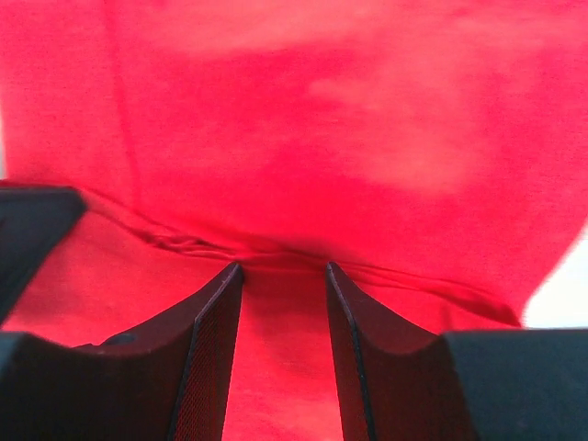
- Let me know the depth of pixel (242, 359). Answer in cm.
- The distance between the lens and pixel (242, 359) is 17.1 cm.
- Find how much deeper pixel (175, 235) is than pixel (413, 16) in this image. Answer in cm.
- The extra depth of pixel (175, 235) over pixel (413, 16) is 3.4 cm.
- Estimate the true distance between pixel (175, 235) and pixel (242, 359). Answer in cm.
- Pixel (242, 359) lies at a distance from pixel (175, 235) of about 6.6 cm.
- distance camera pixel (10, 173)
Answer in cm.
- Pixel (10, 173) has a depth from the camera of 17.7 cm.
